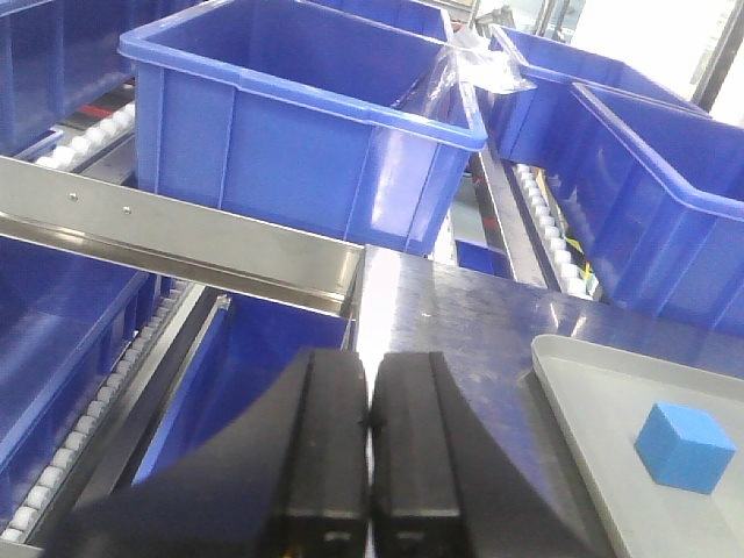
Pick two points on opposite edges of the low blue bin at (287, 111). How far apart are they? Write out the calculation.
Physical size ≈ 31.9 cm
Opposite edges: (137, 74), (467, 156)
Size in the image = √((467 - 137)² + (156 - 74)²) = 340 px
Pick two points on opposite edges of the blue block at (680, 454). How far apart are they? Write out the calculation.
Physical size ≈ 5.1 cm
Opposite edges: (666, 484), (702, 411)
Size in the image = √((702 - 666)² + (484 - 411)²) = 81 px
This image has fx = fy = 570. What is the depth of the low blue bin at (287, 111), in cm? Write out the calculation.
Depth = focal length · physical size / size in the image = 570 · 31.9 / 340 = 53.5 cm
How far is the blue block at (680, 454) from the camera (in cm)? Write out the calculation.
Depth = focal length · physical size / size in the image = 570 · 5.1 / 81 = 35.9 cm
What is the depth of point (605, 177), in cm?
75.3
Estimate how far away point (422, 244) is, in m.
0.615
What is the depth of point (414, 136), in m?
0.543
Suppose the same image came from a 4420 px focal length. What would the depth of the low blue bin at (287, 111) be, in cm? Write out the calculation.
Depth = focal length · physical size / size in the image = 4420 · 31.9 / 340 = 414.7 cm
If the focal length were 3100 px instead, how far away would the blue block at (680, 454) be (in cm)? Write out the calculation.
Depth = focal length · physical size / size in the image = 3100 · 5.1 / 81 = 195.2 cm
